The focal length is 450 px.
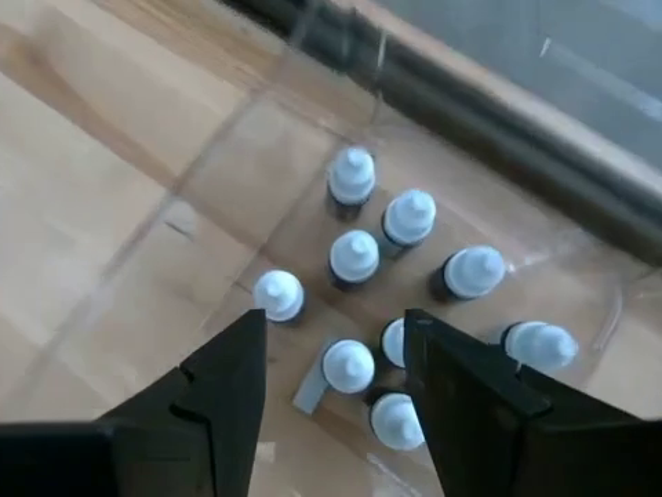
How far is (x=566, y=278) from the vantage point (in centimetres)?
20.4

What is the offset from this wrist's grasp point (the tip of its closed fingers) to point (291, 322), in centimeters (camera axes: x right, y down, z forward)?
(-2.0, 1.3, 8.3)

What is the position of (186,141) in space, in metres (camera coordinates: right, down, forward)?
(-0.069, -0.051, 0.207)

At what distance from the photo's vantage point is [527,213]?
208 mm

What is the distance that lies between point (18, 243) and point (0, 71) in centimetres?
9.0

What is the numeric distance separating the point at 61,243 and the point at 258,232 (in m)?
0.090

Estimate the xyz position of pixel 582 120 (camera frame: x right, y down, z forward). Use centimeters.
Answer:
(12.0, -6.1, 22.1)

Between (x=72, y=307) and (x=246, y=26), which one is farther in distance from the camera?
(x=246, y=26)

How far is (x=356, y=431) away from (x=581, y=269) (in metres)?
0.122

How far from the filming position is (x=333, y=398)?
0.188m

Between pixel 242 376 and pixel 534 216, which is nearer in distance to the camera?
pixel 242 376

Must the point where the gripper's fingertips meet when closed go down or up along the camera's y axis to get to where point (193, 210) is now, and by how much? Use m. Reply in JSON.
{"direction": "up", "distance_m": 0.036}

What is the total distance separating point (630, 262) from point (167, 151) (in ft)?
0.710

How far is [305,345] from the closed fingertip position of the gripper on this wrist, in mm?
86

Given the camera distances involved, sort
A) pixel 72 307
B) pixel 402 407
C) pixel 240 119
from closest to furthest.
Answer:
pixel 402 407 < pixel 72 307 < pixel 240 119

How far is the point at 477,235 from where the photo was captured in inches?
8.07

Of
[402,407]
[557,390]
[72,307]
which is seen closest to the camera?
[557,390]

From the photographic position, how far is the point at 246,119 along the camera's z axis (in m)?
0.211

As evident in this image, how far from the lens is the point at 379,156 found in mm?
210

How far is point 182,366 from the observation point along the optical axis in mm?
73

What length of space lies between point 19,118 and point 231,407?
0.691 ft

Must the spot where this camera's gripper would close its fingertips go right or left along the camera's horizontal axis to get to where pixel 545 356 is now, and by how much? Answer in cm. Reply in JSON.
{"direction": "right", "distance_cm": 7.1}

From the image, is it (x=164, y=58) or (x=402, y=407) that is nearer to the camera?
(x=402, y=407)

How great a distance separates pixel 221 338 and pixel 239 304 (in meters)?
0.109

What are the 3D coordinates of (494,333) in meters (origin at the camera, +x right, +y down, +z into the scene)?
(0.070, 0.037, 0.197)

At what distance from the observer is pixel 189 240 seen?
0.197m

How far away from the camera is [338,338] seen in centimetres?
19.3
